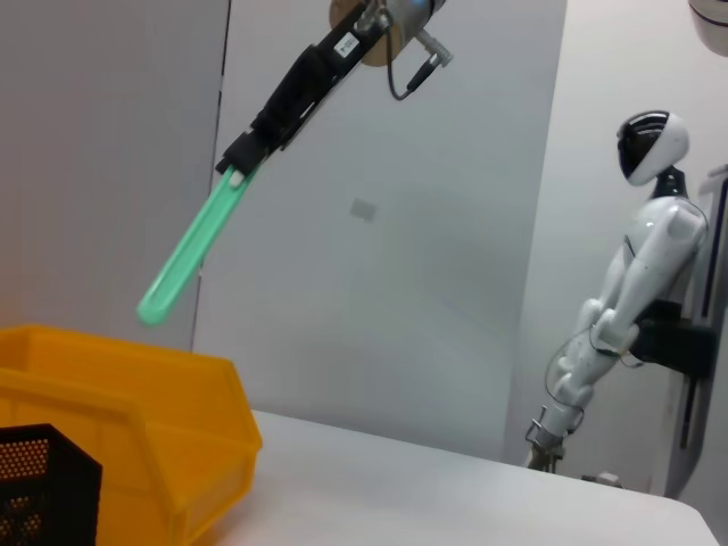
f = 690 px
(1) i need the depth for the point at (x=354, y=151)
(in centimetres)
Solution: 82.5 centimetres.
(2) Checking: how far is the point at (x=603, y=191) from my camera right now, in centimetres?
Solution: 240.8 centimetres.
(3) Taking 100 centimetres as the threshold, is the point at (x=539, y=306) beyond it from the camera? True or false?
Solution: True.
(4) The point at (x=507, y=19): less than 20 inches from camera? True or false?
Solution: False.
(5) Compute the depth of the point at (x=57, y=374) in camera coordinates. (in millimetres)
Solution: 569 millimetres.
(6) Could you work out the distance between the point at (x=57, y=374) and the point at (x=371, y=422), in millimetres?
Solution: 385 millimetres.
